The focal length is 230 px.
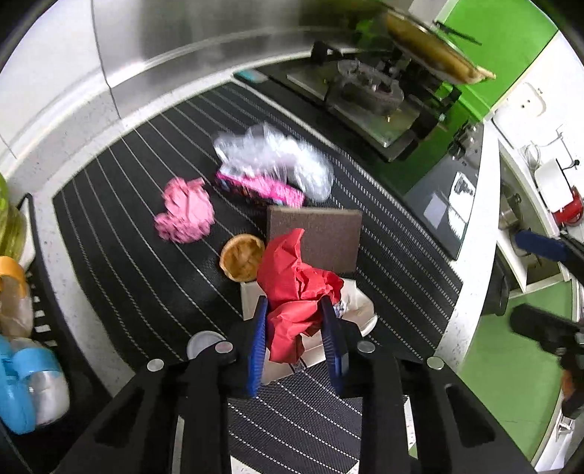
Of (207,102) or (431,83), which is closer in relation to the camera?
(207,102)

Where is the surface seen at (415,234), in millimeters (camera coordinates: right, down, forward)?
(142, -5, 237)

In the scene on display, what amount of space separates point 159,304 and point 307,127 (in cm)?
25.2

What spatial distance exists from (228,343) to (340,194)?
19.1cm

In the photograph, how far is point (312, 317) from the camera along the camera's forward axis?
0.350 ft

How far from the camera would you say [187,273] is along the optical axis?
0.556 feet

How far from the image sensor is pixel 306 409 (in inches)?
5.77

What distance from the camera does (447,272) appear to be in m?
0.230

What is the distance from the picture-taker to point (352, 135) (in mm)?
271

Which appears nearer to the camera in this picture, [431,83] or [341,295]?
[341,295]

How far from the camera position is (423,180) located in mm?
272

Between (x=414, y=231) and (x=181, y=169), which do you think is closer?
(x=181, y=169)

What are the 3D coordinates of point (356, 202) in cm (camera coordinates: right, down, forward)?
(6.8, -3.7, 23.4)

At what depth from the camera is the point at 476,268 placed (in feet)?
0.814

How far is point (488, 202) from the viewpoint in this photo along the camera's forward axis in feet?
1.069

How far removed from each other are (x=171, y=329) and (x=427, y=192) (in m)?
0.326

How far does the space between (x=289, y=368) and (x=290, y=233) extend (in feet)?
0.251

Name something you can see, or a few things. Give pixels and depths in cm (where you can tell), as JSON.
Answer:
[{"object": "brown sponge block", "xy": [322, 238], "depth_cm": 16.8}, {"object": "pink wrapper", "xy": [262, 187], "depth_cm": 17.9}, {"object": "pink paper ball", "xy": [185, 215], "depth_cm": 14.9}, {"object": "clear plastic wrap", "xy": [273, 155]}, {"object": "crumpled red paper", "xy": [295, 282], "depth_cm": 11.1}, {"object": "small tan tart cup", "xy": [242, 258], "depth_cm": 17.0}]
